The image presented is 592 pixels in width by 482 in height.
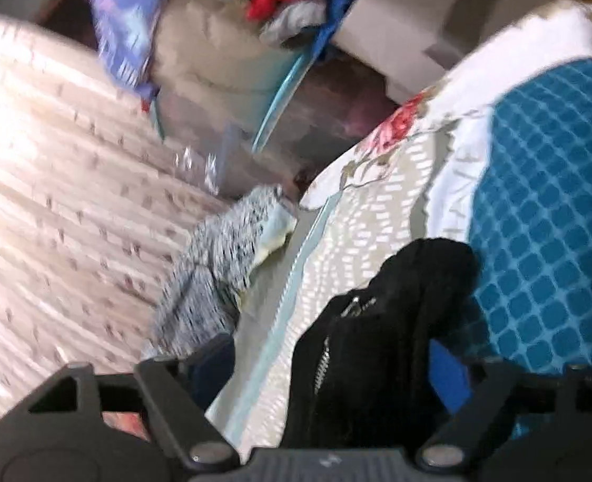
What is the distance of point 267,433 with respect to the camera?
0.312 meters

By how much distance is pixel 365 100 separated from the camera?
0.559 metres

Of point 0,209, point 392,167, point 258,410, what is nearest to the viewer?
point 392,167

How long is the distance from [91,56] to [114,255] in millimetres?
830

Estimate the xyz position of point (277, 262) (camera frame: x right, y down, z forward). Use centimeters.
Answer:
(-3.1, 3.6, 64.7)

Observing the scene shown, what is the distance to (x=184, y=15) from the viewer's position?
0.528 m

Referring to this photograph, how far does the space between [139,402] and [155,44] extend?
72.1 centimetres

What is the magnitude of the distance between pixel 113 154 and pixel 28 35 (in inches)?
29.76

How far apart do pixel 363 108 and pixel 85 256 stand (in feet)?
4.040

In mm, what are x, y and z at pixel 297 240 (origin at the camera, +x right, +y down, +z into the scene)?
(2, -1, 593)

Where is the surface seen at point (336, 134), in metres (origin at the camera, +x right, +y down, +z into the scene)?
(0.069, -0.187, 0.669)

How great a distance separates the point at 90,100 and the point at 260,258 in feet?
3.899

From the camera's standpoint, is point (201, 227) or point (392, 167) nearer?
point (392, 167)

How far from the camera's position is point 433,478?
0.049 meters

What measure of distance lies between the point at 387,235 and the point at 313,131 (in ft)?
1.605

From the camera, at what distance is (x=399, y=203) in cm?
26.2

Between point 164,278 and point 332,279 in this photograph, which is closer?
point 332,279

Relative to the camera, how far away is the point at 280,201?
0.696 m

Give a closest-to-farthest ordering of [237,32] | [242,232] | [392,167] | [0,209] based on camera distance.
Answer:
[392,167], [237,32], [242,232], [0,209]

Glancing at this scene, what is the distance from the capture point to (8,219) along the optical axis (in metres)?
1.264

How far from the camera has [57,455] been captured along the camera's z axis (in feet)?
0.164

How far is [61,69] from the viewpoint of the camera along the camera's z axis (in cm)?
131.3
